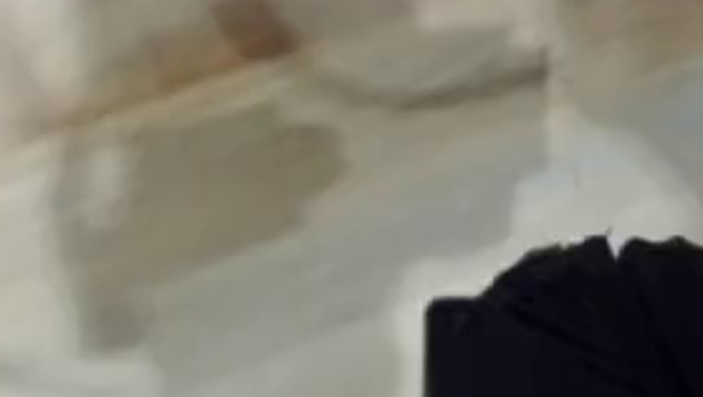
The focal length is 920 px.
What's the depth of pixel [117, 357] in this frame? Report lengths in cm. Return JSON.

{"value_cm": 27.0}

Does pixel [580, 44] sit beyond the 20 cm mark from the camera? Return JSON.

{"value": true}

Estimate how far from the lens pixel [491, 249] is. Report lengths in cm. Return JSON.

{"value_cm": 29.6}

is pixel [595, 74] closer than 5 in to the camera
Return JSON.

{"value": false}

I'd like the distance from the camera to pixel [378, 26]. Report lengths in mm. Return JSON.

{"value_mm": 254}

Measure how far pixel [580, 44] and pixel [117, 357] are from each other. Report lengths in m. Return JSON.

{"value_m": 0.166}

